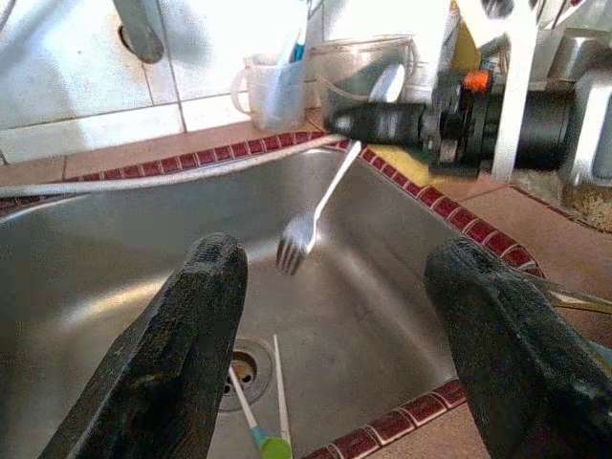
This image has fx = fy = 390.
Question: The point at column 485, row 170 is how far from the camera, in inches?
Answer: The depth is 8.5 inches.

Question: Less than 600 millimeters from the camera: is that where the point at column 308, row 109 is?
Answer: Yes.

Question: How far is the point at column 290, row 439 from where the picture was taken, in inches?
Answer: About 13.2 inches from the camera.

